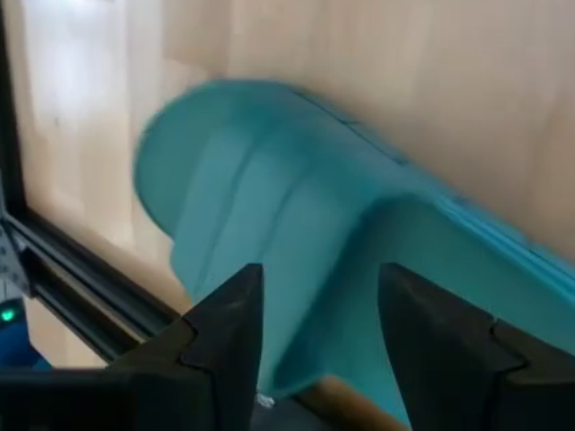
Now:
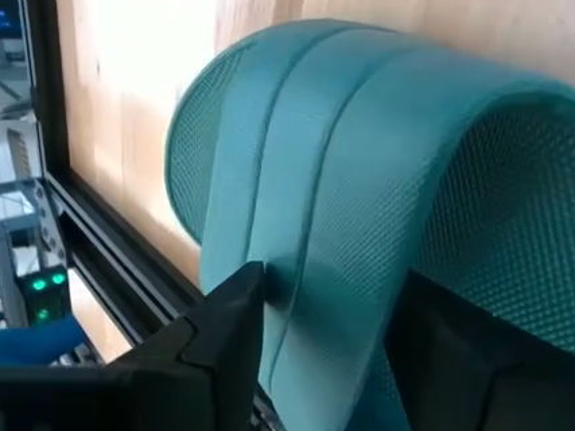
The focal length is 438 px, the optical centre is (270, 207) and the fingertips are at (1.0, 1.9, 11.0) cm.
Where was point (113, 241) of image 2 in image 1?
[81, 270]
